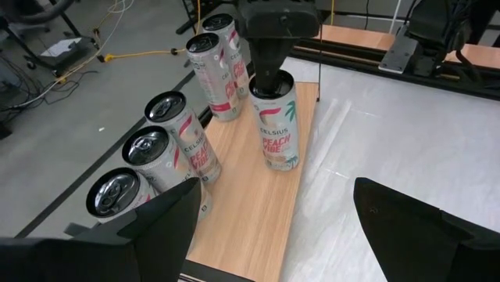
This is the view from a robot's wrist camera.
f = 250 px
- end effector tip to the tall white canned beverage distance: 21.3 cm
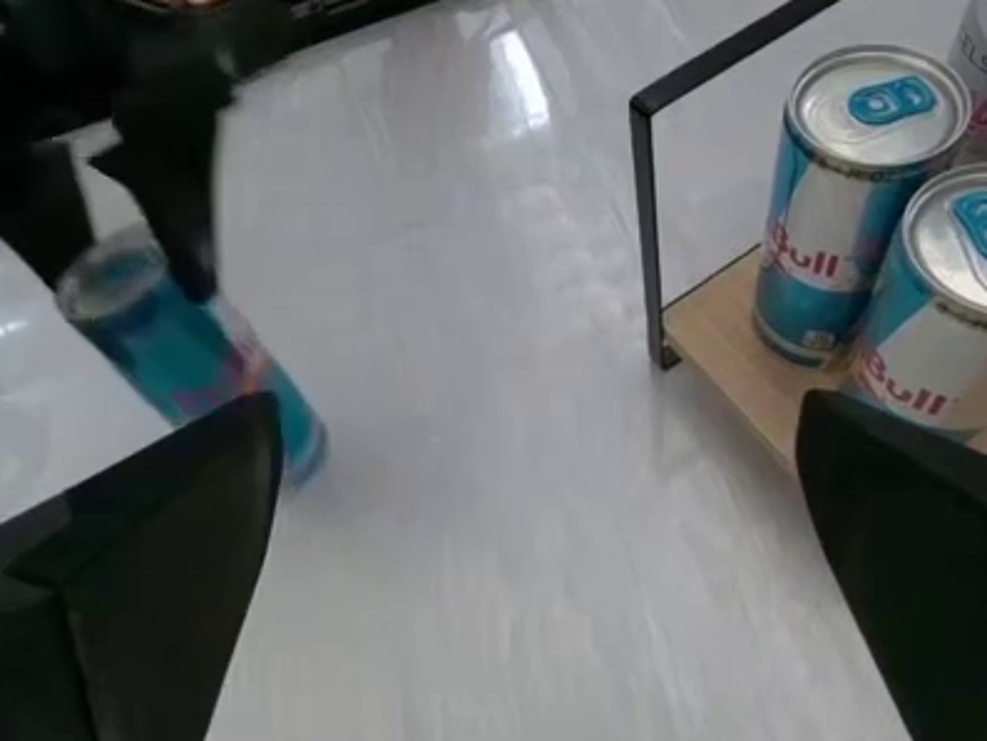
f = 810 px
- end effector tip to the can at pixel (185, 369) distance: 24.0 cm
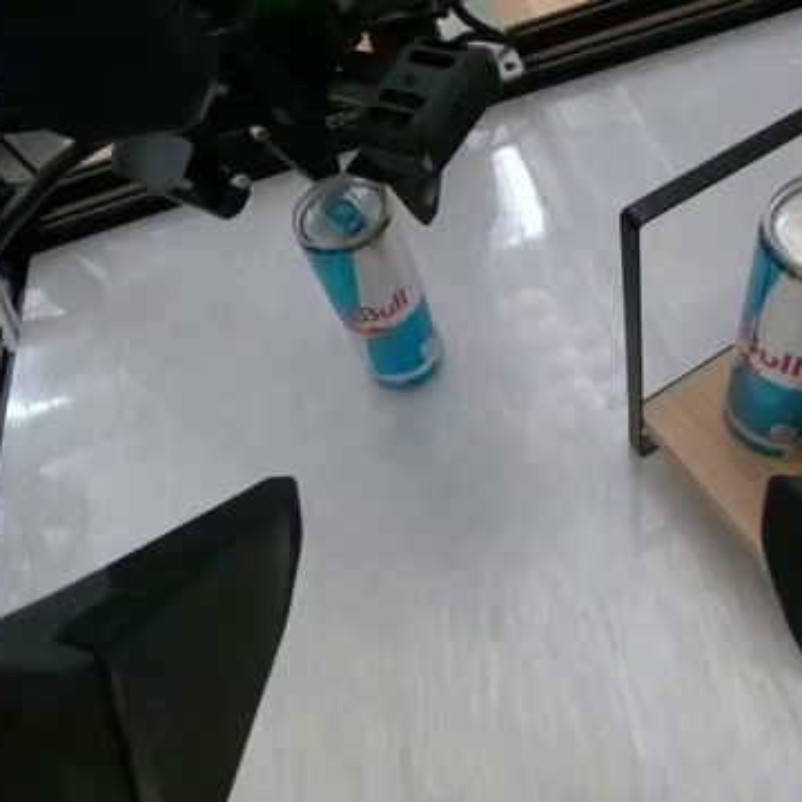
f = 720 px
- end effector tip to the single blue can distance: 28.5 cm
